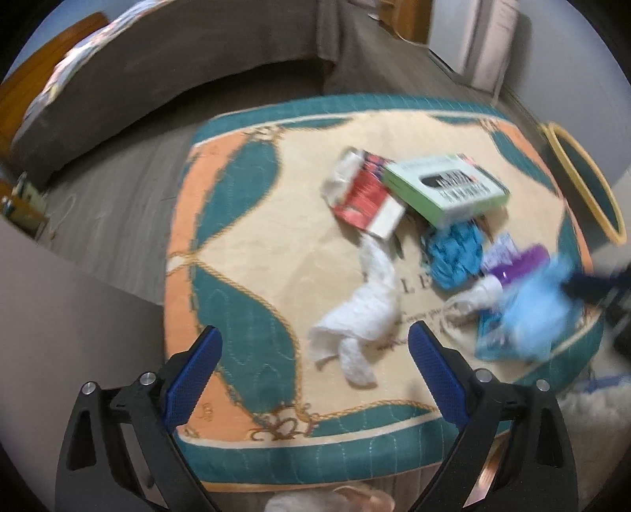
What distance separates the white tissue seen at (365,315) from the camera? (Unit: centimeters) 14.8
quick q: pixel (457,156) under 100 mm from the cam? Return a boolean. false
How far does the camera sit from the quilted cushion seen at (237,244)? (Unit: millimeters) 207
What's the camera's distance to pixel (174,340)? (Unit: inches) 6.9
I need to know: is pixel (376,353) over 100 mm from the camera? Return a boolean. true
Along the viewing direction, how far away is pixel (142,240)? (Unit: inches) 19.7
